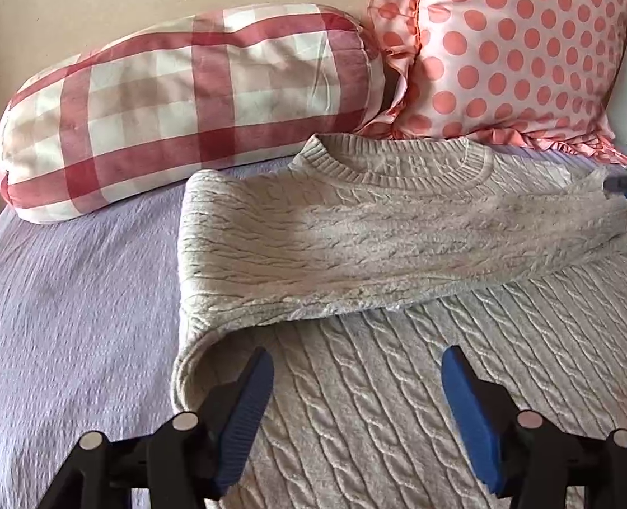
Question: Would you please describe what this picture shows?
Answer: A beige cable-knit sweater lies partly folded on a light purple cover, with a red and white checked bolster and a pink polka-dot cushion behind it and two blue-padded gripper fingers in the foreground.

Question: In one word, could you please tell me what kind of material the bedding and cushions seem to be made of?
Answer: Fabric

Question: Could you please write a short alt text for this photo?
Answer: A gripper reaches over a partly folded beige cable-knit sweater on a bed with two cushions.

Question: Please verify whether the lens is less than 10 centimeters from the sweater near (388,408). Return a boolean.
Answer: False

